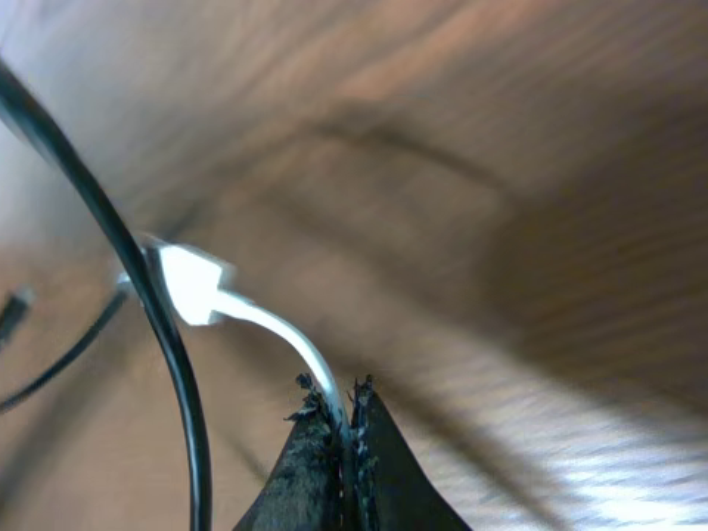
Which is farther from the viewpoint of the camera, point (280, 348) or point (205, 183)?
point (205, 183)

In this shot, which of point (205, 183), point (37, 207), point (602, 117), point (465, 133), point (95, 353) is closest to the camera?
point (602, 117)

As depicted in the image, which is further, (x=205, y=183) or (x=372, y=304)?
(x=205, y=183)

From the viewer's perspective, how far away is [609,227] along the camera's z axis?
129 mm

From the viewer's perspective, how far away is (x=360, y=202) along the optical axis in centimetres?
17.5

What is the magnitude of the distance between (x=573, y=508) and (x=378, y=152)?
0.124 metres

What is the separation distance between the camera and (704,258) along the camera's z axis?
0.118m

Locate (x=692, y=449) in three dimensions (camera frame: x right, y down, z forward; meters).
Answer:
(0.080, 0.044, 0.117)

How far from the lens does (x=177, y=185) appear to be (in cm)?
23.8

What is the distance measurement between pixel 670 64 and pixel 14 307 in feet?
1.346

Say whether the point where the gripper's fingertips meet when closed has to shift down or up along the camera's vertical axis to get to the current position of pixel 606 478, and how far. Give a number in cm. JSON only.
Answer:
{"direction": "down", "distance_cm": 2.1}

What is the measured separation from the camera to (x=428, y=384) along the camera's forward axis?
0.155 metres

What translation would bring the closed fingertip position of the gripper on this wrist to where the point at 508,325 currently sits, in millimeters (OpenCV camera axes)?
(50, -17, 48)

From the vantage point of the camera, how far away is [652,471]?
120 millimetres

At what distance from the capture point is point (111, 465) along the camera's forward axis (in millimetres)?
256

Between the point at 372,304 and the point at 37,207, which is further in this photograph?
the point at 37,207

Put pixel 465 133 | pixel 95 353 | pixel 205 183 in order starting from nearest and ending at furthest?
pixel 465 133 < pixel 205 183 < pixel 95 353

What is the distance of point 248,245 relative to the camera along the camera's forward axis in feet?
0.675

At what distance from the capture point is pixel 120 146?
27.3cm

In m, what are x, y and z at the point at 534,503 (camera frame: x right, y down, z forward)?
(0.050, 0.066, 0.135)

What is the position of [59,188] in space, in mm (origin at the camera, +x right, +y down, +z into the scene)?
(-201, -53, 315)

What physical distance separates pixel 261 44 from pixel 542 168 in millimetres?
137

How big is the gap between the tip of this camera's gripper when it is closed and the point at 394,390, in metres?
0.070

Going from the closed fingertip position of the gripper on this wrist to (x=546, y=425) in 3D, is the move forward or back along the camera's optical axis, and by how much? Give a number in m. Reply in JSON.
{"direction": "forward", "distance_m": 0.040}

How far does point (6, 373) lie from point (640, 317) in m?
0.405

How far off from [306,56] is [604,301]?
14.4 cm

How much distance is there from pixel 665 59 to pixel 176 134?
0.683 ft
